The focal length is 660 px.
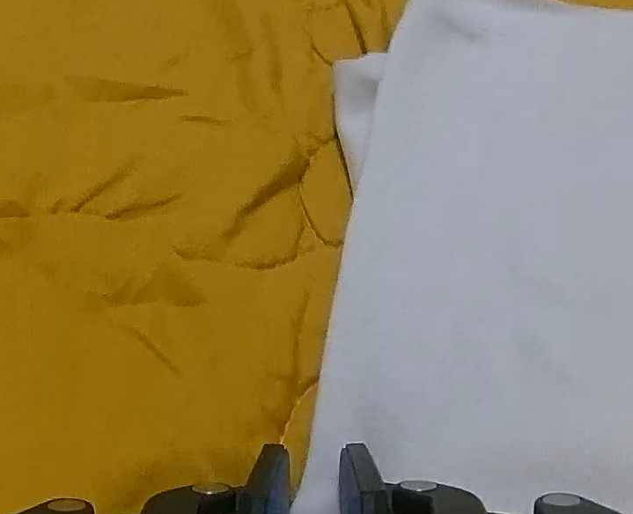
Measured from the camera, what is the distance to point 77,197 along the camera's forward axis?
0.22 metres

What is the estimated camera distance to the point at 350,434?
0.485 ft

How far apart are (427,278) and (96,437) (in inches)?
3.89

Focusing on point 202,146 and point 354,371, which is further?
point 202,146

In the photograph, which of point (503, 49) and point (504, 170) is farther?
point (503, 49)

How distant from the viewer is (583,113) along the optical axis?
0.23 m

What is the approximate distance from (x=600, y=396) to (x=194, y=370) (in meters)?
0.11

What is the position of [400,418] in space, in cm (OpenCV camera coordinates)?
(2.0, 3.8, 15.1)

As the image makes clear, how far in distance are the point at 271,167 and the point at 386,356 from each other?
0.10 m

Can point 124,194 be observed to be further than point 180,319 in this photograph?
Yes

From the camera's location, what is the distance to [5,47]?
0.32 meters

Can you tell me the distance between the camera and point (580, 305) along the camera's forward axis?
0.17 meters

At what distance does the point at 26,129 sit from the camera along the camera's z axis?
0.26 meters

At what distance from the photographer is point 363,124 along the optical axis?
0.804ft

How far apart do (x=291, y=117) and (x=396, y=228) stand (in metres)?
0.09

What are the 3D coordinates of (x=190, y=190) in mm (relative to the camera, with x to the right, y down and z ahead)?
(-44, -23, 225)

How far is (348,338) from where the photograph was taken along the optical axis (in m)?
0.17

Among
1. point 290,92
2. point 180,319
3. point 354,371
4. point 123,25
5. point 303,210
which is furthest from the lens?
point 123,25

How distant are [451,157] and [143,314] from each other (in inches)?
4.34

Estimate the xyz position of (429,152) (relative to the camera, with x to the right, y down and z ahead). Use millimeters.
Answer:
(37, -35, 212)

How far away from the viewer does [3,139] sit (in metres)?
0.25

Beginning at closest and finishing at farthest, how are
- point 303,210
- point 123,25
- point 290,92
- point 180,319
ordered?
point 180,319 < point 303,210 < point 290,92 < point 123,25

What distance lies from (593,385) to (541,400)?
16 mm
